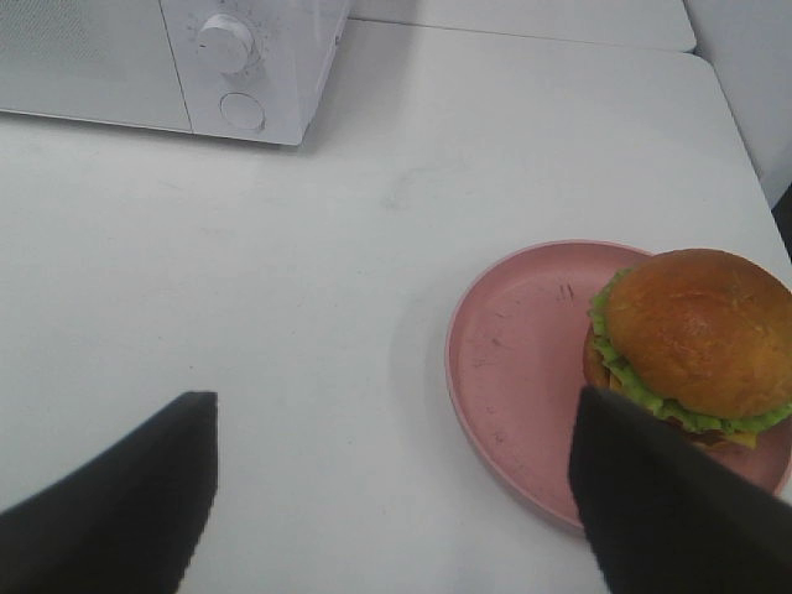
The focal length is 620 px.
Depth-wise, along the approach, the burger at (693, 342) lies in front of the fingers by 18.0 cm.
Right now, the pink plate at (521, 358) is 30.2 cm from the gripper tips.
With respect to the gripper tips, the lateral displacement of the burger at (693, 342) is 15.6 cm to the right.
